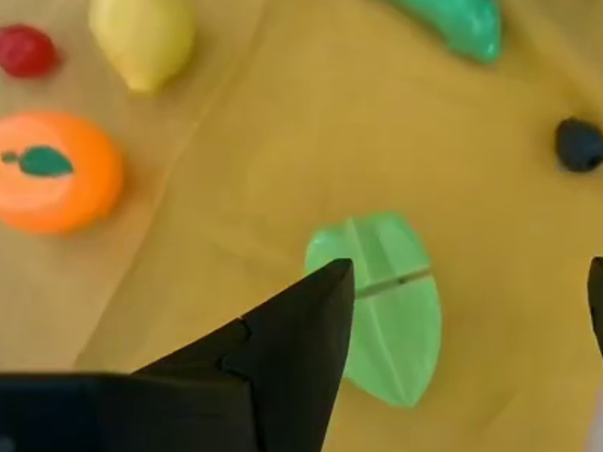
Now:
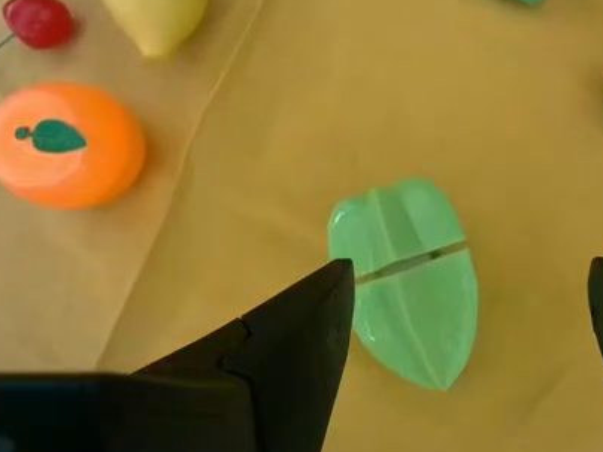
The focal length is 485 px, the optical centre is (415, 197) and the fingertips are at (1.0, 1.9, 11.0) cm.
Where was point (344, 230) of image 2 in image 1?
[321, 255]
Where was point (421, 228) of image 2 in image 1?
[392, 255]
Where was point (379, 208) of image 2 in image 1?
[356, 234]
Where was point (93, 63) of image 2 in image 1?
[73, 95]
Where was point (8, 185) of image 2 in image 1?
out of view
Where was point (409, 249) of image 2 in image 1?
[382, 274]
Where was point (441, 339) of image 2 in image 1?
[409, 359]
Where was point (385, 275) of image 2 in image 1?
[360, 296]
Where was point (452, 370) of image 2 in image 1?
[418, 388]
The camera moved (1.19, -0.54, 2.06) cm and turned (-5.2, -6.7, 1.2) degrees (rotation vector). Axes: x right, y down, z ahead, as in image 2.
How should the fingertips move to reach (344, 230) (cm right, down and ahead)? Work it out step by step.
Same point in image 1: (321, 255)
Lens distortion: small
Corrected for the turn = (321, 255) rotated by (5.2, 6.7, -1.2) degrees = (380, 211)
Disparity in x = 380 - 344 = 36 px
Pixels from centre = 380 - 415 = -35 px
Depth = (focal length * move right - pixels from centre * move ahead) / disparity = (485 * 1.19 - (-35) * 2.06) / 36 = (577.15 - (-72.1)) / 36 = 649.25 / 36 = 18.0 cm
Right of the camera = (x - centre x) * depth / focal length = (344 - 415) * 18.0 / 485 = -2.6 cm
Down from the camera = (y - centre y) * depth / focal length = (230 - 197) * 18.0 / 485 = 1.2 cm
Offset = (right, down, depth) - fingertips = (-2.6, 1.2, 18.0) - (1.0, 1.9, 11.0) = (-3.6, -0.7, 7.0) cm
Between the fingers? no
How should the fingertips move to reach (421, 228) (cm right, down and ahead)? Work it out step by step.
Same point in image 1: (392, 255)
Lens distortion: small
Corrected for the turn = (392, 255) rotated by (5.2, 6.7, -1.2) degrees = (450, 211)
Disparity in x = 450 - 421 = 29 px
Pixels from centre = 450 - 415 = 35 px
Depth = (focal length * move right - pixels from centre * move ahead) / disparity = (485 * 1.19 - 35 * 2.06) / 29 = (577.15 - 72.1) / 29 = 505.05 / 29 = 17.4 cm
Right of the camera = (x - centre x) * depth / focal length = (421 - 415) * 17.4 / 485 = 0.2 cm
Down from the camera = (y - centre y) * depth / focal length = (228 - 197) * 17.4 / 485 = 1.1 cm
Offset = (right, down, depth) - fingertips = (0.2, 1.1, 17.4) - (1.0, 1.9, 11.0) = (-0.8, -0.8, 6.4) cm
Between the fingers? no
